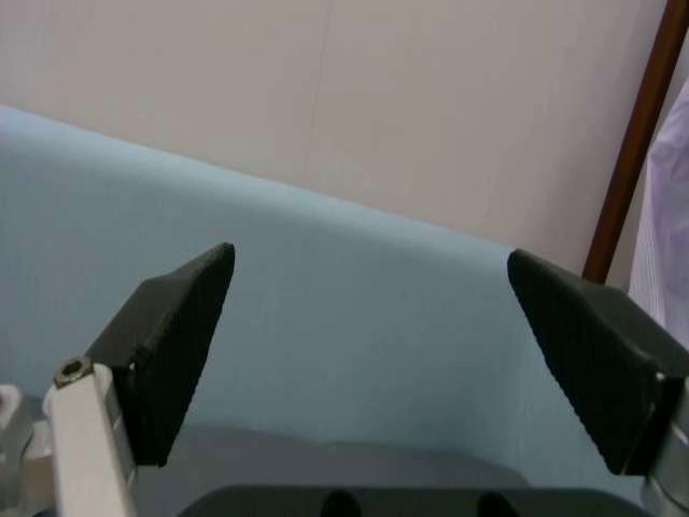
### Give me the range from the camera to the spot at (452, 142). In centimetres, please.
79.9 cm

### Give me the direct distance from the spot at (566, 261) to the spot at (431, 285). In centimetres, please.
70.5 cm

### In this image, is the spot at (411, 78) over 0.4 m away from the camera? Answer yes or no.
yes

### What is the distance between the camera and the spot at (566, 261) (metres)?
0.895 m

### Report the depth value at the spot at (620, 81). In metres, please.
0.827 m

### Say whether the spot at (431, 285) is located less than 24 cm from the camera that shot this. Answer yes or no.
no

